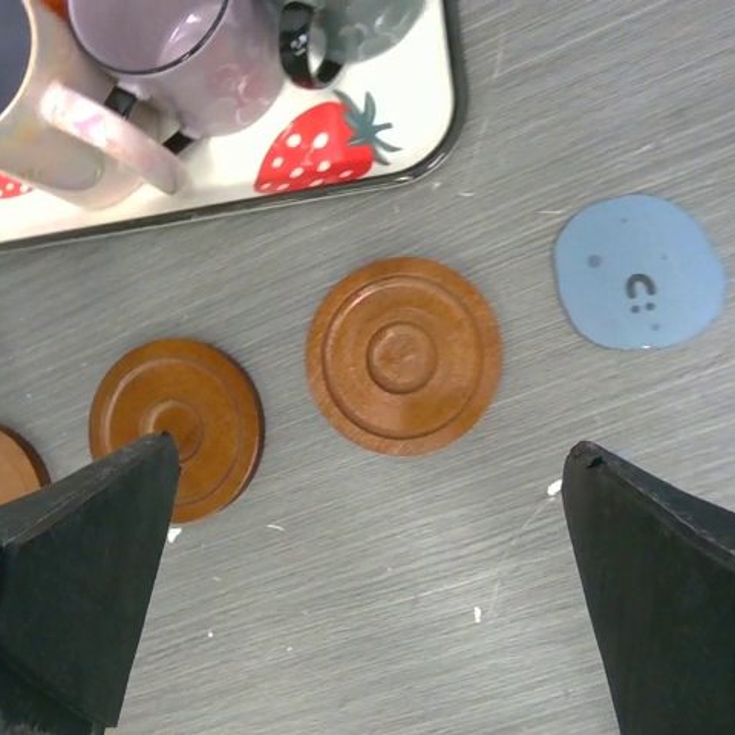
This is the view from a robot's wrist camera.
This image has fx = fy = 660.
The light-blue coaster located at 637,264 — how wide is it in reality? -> 8.2 cm
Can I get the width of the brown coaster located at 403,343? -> 10.7 cm
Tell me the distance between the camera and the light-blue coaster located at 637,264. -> 35.3 cm
